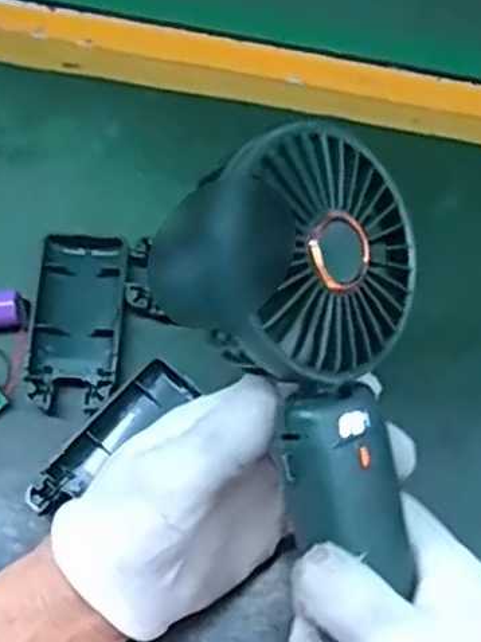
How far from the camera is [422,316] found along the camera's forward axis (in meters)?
0.428

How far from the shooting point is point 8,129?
479 millimetres

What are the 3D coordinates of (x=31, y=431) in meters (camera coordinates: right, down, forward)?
(-0.103, 0.056, 0.414)

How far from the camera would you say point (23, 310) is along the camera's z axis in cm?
42.6

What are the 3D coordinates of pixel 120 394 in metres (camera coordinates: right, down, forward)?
(-0.059, 0.037, 0.410)

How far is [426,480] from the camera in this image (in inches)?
15.74

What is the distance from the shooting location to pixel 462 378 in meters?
0.419

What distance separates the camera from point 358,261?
0.953 feet

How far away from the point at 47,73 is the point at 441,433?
303 mm

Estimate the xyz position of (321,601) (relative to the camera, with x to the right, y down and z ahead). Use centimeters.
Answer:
(2.7, 9.5, 27.0)

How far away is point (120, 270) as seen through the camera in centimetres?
43.4

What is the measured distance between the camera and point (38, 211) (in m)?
0.461

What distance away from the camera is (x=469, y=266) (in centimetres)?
44.0

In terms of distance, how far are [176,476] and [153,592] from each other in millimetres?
55
